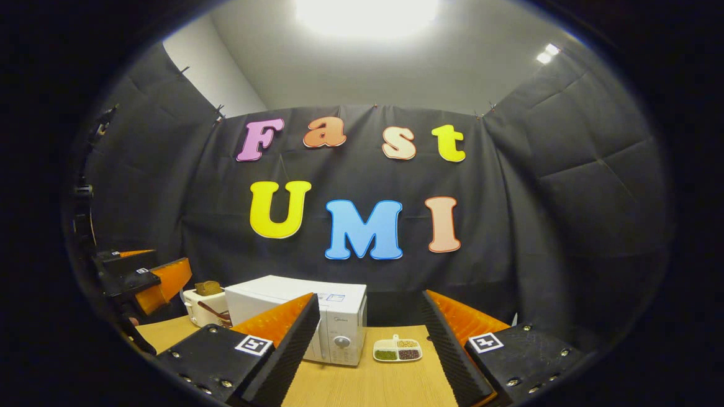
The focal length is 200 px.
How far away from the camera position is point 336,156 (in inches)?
37.93

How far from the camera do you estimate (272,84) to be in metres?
1.86

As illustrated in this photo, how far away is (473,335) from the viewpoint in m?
0.07

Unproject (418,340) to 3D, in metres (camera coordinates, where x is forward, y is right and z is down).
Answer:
(0.558, 0.209, 0.582)

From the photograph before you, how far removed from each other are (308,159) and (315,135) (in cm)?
16.9

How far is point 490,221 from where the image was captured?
32.09 inches

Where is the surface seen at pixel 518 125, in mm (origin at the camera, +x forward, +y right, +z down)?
(634, 707, -419)

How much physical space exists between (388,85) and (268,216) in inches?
78.47

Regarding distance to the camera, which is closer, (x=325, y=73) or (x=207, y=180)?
(x=207, y=180)

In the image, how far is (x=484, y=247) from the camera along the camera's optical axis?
0.80 meters

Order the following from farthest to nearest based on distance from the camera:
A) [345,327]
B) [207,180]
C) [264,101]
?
[264,101] → [207,180] → [345,327]

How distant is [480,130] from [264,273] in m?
1.45

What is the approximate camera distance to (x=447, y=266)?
2.687ft

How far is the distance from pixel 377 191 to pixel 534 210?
28.64 inches

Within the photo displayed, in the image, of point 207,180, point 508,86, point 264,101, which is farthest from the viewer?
point 264,101

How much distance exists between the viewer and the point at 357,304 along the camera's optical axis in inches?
18.24

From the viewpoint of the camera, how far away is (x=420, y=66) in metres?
1.50

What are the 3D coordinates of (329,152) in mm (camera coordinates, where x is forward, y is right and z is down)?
(971, -166, -293)

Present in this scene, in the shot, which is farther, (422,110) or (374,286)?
(422,110)

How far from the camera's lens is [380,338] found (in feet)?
1.95

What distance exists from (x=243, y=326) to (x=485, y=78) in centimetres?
247.1

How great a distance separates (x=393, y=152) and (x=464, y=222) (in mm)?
528
